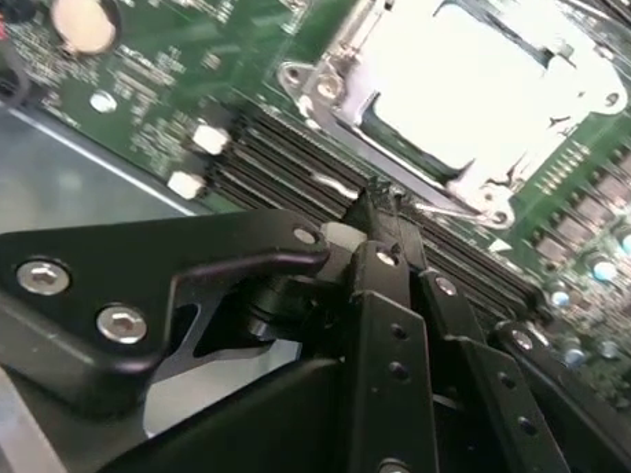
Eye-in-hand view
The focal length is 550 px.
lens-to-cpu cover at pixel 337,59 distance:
7.1in.
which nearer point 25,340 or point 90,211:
Point 25,340.
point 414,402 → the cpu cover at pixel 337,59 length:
5.2in.
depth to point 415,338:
3.6in.
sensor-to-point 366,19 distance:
6.8in.
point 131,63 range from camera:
7.6in.
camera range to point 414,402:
3.0in.
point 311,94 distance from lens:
7.4in.
